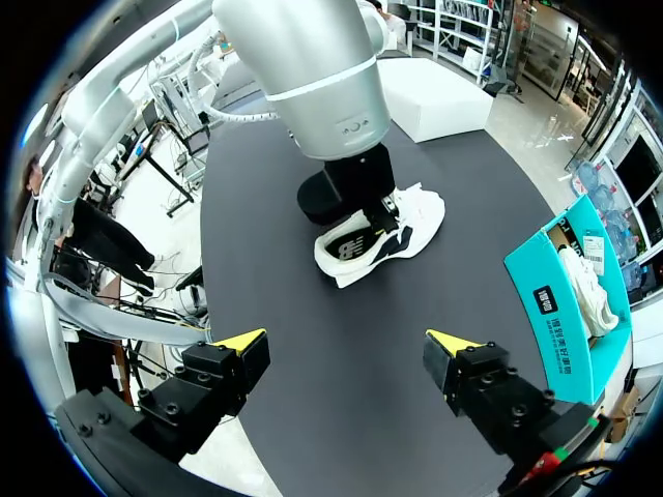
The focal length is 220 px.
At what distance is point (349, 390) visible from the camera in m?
0.353

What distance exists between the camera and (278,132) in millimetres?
650

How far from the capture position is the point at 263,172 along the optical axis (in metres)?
0.578

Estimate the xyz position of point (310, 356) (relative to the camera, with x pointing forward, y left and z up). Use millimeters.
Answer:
(385, 71, -198)

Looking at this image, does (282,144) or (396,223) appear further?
(282,144)

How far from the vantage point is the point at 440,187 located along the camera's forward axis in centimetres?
48.6

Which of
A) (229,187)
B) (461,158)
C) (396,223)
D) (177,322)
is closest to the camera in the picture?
(396,223)

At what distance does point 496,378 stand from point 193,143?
216.7cm

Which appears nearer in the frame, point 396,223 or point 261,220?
point 396,223

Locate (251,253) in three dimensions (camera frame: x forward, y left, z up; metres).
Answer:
(0.482, 0.227, 0.004)

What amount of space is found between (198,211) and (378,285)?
186.9 centimetres

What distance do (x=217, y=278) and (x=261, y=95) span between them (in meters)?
1.029

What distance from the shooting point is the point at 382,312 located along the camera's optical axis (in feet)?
1.316

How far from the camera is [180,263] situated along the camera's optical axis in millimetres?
1429

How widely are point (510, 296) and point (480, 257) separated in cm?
11.6

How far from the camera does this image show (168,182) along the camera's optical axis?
1.860 metres

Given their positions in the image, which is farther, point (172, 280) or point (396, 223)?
point (172, 280)

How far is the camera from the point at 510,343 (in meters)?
0.337

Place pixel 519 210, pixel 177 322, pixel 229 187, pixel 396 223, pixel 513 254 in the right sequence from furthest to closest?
pixel 177 322 → pixel 229 187 → pixel 519 210 → pixel 513 254 → pixel 396 223

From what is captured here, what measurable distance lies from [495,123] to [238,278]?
2.753 m

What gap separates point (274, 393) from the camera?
1.183ft

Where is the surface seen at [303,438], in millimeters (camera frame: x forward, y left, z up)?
(319, 89, -374)

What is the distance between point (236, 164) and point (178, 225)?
1.550 m
